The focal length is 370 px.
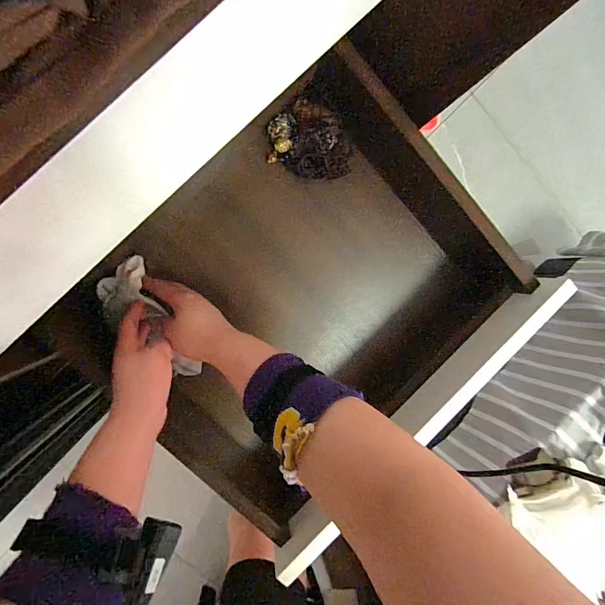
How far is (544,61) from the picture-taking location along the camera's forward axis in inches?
44.66

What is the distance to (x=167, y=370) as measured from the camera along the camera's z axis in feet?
1.210

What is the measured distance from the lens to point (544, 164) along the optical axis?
48.97 inches

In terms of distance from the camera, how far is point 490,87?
1.256 metres

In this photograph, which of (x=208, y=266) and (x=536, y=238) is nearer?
(x=208, y=266)

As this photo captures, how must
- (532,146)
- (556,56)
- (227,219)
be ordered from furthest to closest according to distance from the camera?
(532,146), (556,56), (227,219)

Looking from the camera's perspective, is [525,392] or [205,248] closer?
[205,248]

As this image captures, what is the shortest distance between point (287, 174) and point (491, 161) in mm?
1190

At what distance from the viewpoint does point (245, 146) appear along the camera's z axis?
48.5 cm

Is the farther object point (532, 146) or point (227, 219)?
point (532, 146)

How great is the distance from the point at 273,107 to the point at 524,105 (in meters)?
1.153

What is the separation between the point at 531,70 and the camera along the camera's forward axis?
117.0 centimetres

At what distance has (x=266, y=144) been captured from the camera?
49.0cm

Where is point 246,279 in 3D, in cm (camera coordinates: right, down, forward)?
(-8.0, -3.3, 52.3)

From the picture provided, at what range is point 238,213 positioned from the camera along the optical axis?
50.7 centimetres

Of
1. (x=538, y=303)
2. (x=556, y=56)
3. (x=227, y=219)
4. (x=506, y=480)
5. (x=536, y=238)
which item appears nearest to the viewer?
(x=538, y=303)

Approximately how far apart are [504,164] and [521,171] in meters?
0.068

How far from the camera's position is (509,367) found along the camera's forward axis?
0.884m

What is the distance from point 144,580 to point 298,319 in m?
0.335

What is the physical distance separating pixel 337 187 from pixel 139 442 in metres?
0.391

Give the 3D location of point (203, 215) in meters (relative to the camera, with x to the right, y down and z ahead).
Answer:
(-0.134, -0.118, 0.496)

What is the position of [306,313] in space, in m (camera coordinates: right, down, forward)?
(0.006, 0.016, 0.540)

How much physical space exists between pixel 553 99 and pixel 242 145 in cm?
119.5
